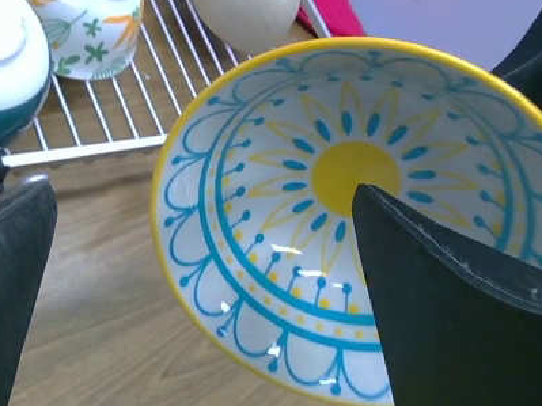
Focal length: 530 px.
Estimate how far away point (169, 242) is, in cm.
17.0
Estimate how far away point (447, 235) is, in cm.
10.3
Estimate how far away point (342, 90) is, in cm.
17.0
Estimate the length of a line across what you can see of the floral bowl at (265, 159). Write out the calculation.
Physical size ≈ 11.9 cm
Edge pixels: (189, 313), (530, 102)
Apparent size = √((530 - 189)² + (313 - 102)²) = 401 px
